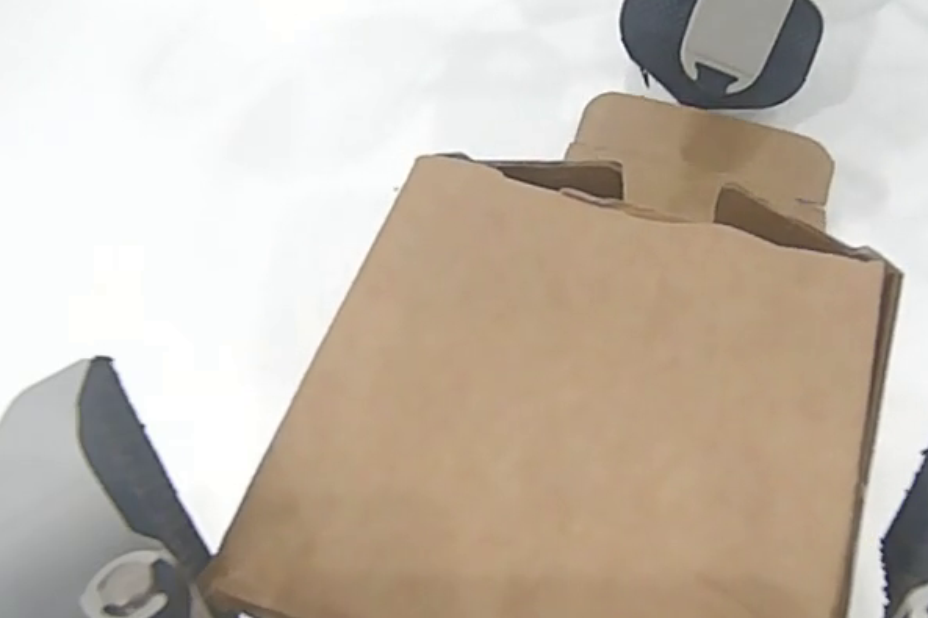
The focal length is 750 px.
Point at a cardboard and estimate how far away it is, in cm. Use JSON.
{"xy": [564, 471], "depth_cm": 9.7}
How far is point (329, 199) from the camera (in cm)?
23.2
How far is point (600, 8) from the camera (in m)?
0.27
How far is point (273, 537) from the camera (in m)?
0.10
